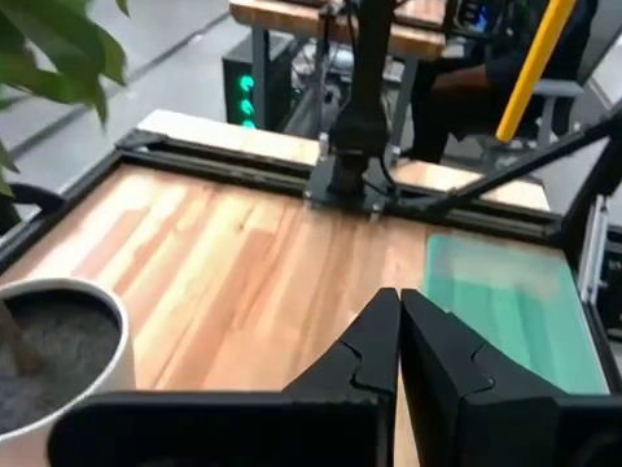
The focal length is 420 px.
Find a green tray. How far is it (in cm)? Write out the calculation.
Position in the image: (507, 318)
Edge pixels: (436, 233), (595, 349)
Apparent size = √((595 − 436)² + (349 − 233)²) = 197 px
True size ≈ 26.3 cm
Depth = focal length × true size ÷ apparent size = 420 × 26.3 ÷ 197 = 56.1 cm
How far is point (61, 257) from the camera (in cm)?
52.0
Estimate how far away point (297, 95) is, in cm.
245.8
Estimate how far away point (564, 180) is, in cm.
260.0
